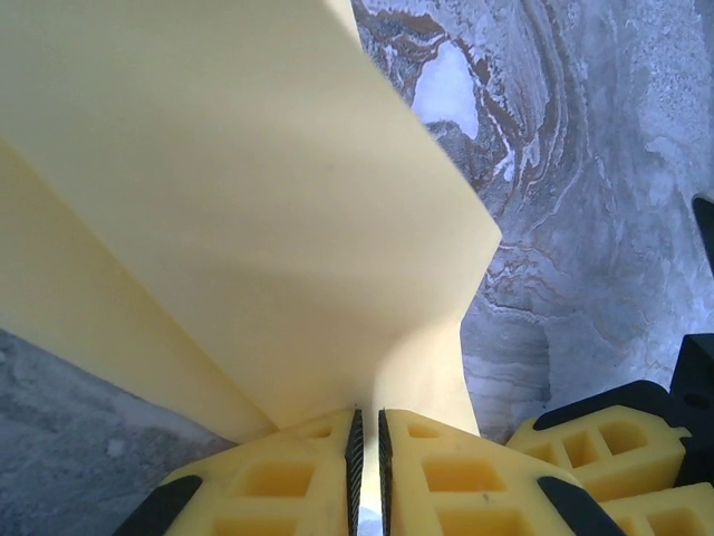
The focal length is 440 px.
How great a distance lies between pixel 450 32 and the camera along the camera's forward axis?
9.0 cm

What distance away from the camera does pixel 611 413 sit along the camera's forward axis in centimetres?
12.6

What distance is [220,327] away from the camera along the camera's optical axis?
7.2 cm

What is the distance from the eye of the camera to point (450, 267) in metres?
0.104

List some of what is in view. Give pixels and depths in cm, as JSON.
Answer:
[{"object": "folded yellow paper", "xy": [247, 201], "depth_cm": 7.0}, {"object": "marble table", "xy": [602, 168], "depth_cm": 14.3}]

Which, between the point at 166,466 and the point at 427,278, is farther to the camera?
the point at 427,278

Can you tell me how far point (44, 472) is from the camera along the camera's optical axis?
0.198 ft

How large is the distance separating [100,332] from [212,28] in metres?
0.046

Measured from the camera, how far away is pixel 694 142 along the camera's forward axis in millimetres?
190

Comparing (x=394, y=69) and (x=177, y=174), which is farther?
(x=394, y=69)

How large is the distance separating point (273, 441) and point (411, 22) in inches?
3.18

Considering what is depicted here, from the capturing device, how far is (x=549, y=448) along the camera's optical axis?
5.00 inches

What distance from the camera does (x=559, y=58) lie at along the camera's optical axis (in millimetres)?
116

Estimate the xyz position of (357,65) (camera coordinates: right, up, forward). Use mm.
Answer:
(-1, 36, 78)

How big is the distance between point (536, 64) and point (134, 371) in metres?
0.112

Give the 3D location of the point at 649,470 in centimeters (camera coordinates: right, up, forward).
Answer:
(7.3, -5.2, 11.1)

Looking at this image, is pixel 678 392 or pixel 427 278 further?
pixel 678 392

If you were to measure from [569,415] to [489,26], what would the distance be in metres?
0.111
